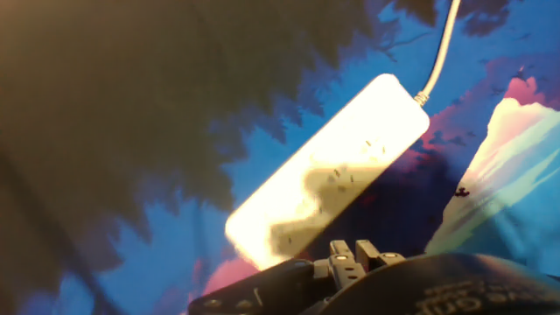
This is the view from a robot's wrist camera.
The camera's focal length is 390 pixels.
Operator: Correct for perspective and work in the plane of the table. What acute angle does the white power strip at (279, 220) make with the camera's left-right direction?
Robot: 44°
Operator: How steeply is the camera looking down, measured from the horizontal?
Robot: 85°
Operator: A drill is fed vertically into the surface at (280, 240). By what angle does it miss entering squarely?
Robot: 4°
